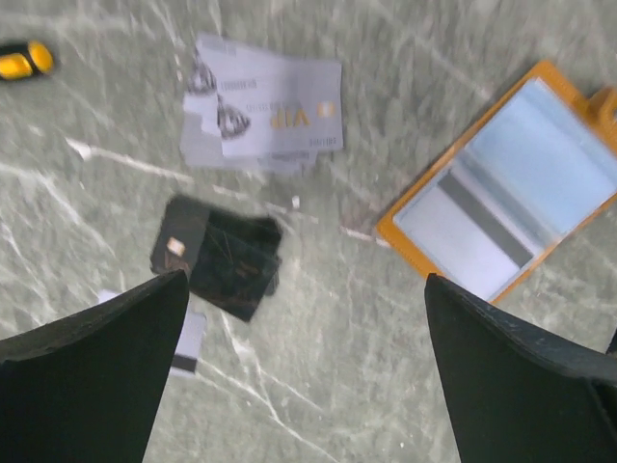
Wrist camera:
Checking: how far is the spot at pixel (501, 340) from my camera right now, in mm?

86 millimeters

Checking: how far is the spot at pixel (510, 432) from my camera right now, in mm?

81 millimeters

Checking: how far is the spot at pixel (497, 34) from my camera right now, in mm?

276 millimeters

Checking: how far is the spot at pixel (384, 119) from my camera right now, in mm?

291 millimeters

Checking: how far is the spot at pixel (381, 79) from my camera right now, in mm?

287 millimeters

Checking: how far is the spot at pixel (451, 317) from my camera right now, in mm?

119 millimeters

